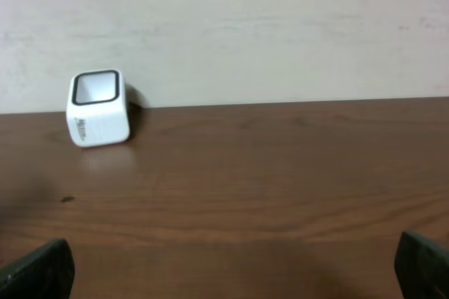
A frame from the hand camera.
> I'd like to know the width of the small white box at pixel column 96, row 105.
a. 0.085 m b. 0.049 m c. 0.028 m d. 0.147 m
a
